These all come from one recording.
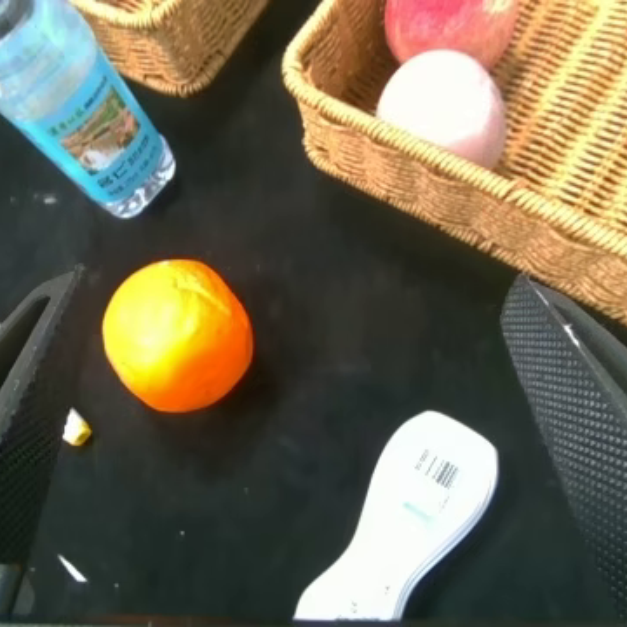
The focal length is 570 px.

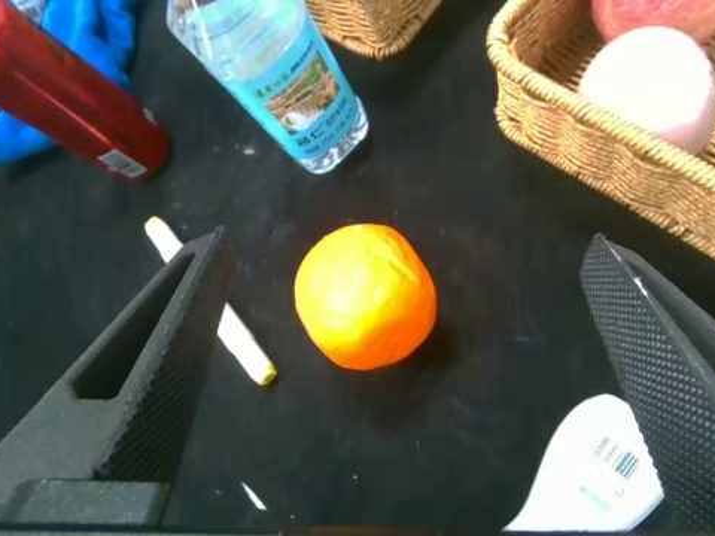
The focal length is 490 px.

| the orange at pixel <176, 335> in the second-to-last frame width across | 7.4 cm |
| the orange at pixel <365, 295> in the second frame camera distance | 22.6 cm |
